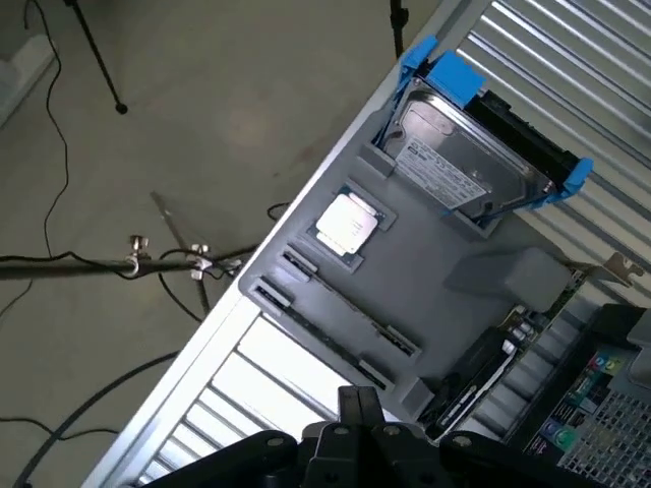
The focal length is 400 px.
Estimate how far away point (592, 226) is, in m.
0.366
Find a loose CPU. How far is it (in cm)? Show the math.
Position in the image: (349, 221)
Edge pixels: (330, 249), (365, 201)
Span in pixels = sqrt((365 - 330)^2 + (249 - 201)^2) = 59 px
True span: about 5.2 cm
Distance = focal length * true span / span in pixels = 400 * 5.2 / 59 = 35.3 cm
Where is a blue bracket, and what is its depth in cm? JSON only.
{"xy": [455, 78], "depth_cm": 20.7}
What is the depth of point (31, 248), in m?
1.242
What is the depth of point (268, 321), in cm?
36.4
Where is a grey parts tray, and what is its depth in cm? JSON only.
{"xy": [449, 275], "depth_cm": 35.4}
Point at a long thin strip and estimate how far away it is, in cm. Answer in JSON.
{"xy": [347, 300], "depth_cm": 35.1}
